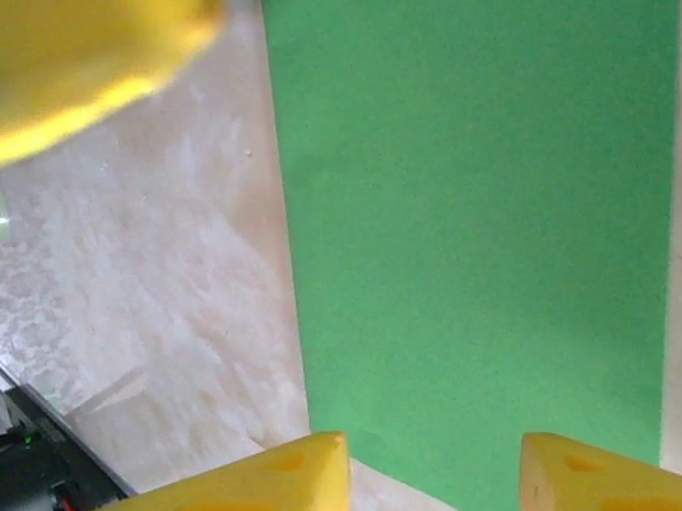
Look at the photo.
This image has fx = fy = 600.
Prompt: Tell me how much farther the gripper must advance to line up with the green sheet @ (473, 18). A rough figure will do.
Response: about 0.04m

Prompt: how much to move the arm left or right and up or down so it lines up with the green sheet
A rough figure will do.
Response: right 0.01m, up 0.06m

